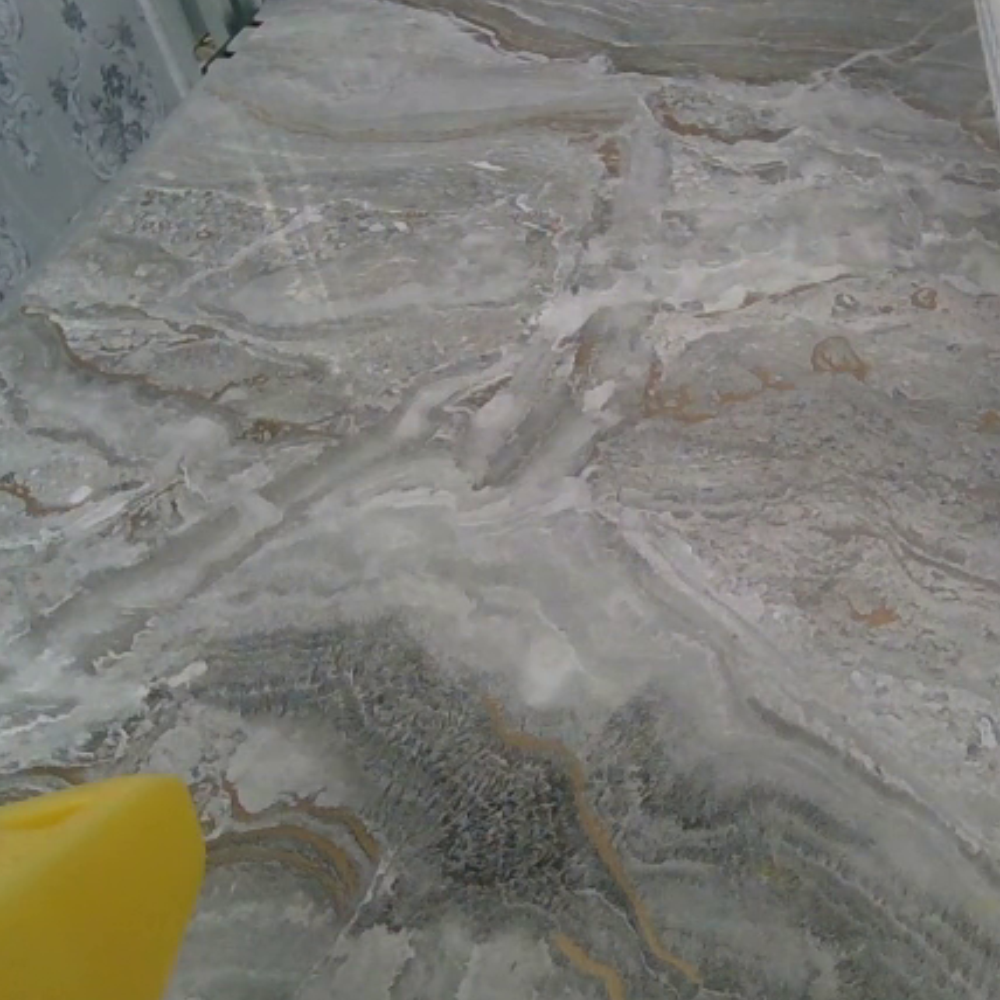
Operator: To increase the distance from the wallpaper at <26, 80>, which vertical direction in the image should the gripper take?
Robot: Down
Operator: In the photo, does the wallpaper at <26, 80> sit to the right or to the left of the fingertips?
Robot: Left
